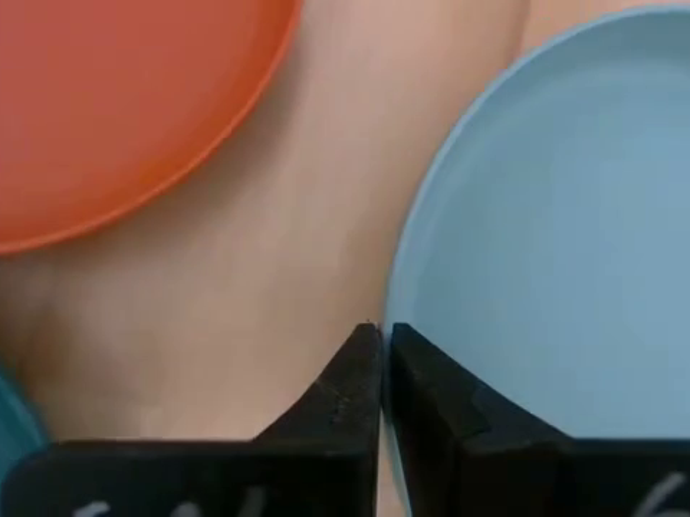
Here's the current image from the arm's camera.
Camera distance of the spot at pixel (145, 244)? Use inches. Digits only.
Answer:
6.4
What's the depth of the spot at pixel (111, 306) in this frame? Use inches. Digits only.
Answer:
6.3
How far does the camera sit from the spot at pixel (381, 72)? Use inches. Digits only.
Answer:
7.0
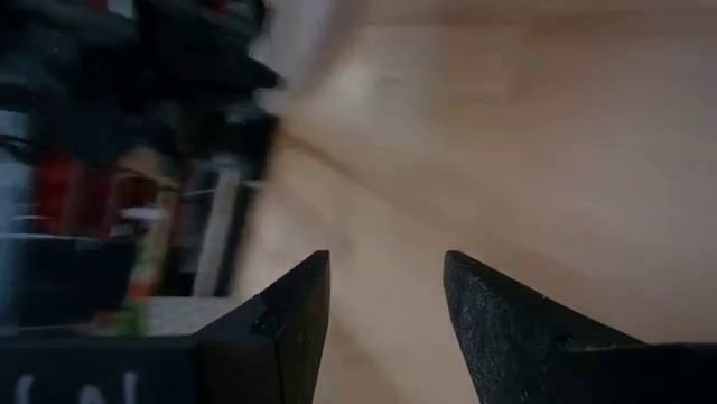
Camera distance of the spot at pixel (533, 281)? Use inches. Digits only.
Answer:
7.0
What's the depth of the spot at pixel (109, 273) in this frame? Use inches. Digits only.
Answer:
131.5
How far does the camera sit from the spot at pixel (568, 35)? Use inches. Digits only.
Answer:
7.0
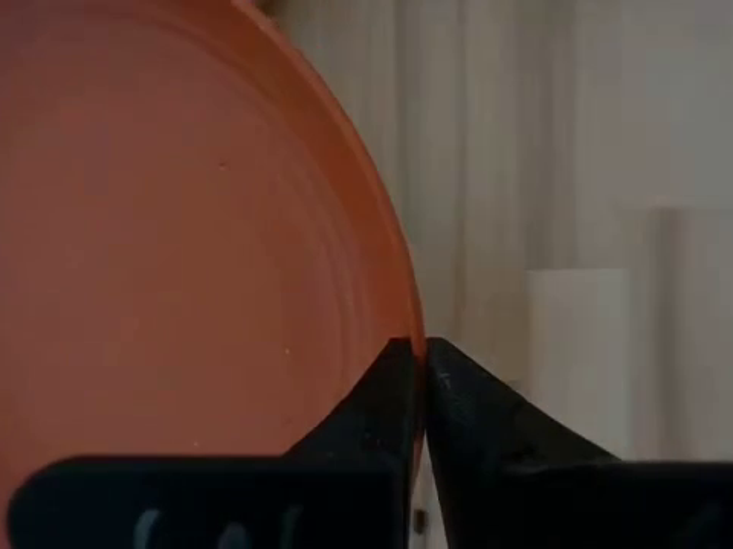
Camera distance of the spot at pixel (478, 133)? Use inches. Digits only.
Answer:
8.8
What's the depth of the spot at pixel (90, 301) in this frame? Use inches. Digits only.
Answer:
5.5
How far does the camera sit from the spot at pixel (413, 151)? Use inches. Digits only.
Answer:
9.0
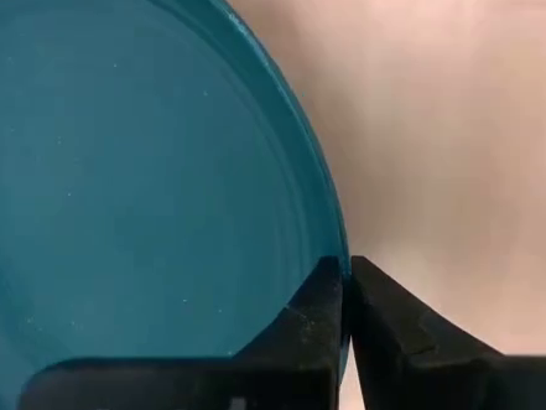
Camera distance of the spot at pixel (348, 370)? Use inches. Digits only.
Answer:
5.6
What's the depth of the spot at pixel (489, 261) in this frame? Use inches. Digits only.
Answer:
4.5
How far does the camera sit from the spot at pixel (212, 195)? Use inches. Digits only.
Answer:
5.1
